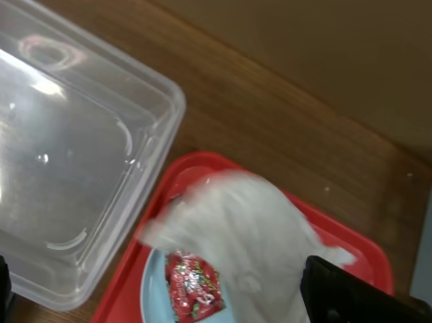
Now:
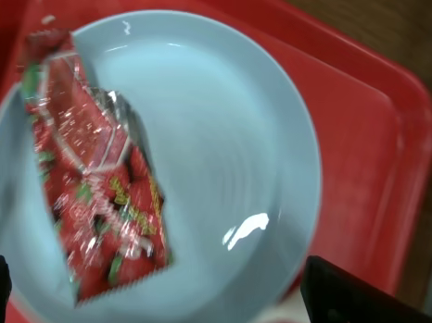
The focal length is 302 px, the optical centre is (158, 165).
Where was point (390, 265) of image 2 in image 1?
out of view
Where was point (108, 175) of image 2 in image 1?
[196, 278]
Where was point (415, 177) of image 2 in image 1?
hidden
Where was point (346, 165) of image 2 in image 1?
hidden
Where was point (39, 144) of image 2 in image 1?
[167, 257]
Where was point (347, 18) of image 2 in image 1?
[335, 203]
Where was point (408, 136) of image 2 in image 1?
[376, 280]
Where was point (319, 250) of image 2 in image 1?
out of view
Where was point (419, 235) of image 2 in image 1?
out of view
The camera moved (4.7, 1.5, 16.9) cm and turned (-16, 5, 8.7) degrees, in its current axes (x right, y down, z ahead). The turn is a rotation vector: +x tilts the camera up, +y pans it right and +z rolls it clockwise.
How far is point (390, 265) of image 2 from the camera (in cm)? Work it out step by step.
Same point in image 1: out of view, so can't triangulate
Estimated depth ≈ 21.8 cm
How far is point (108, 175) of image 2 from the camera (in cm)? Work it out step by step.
Same point in image 1: (196, 278)
Lens distortion: small
With the camera's turn undone = (196, 278) rotated by (16, -5, -8.7) degrees = (177, 184)
Disparity in x = 177 - 108 = 69 px
Pixels from centre = 177 - 158 = 19 px
Depth = (focal length * move right - pixels from centre * move ahead) / disparity = (302 * 4.7 - 19 * 16.9) / 69 = (1419.4 - 321.1) / 69 = 1098.3 / 69 = 15.9 cm
